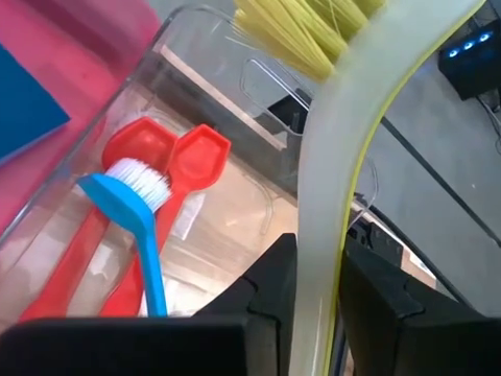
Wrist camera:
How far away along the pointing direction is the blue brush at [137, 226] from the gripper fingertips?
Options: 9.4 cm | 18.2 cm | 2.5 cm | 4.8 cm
9.4 cm
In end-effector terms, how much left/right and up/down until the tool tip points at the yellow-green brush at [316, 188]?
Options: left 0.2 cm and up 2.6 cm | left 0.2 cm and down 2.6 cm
left 0.2 cm and up 2.6 cm
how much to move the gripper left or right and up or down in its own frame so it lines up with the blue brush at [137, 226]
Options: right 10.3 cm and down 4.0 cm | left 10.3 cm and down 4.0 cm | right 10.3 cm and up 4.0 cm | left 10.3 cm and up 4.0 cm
left 10.3 cm and down 4.0 cm
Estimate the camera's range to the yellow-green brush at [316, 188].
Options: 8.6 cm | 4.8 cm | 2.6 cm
8.6 cm
